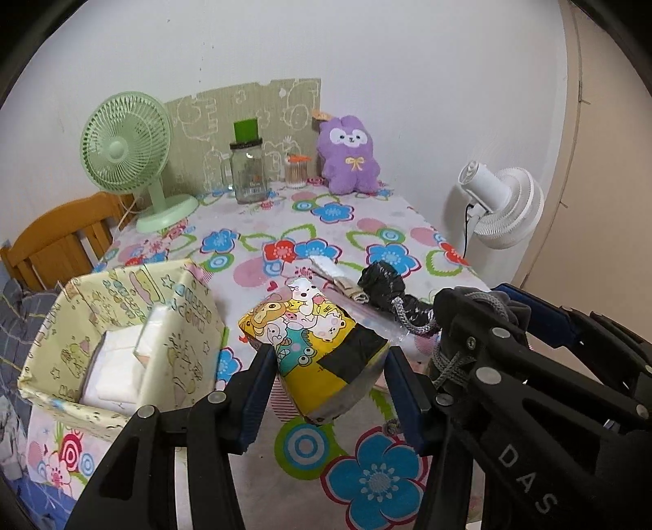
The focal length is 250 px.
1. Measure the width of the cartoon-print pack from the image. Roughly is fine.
The true width of the cartoon-print pack is 5 centimeters.
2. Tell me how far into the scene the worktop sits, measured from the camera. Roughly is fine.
The worktop sits 45 centimeters from the camera.
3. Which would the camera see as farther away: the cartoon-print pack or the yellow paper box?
Seen from the camera, of the cartoon-print pack and the yellow paper box the further one is the yellow paper box.
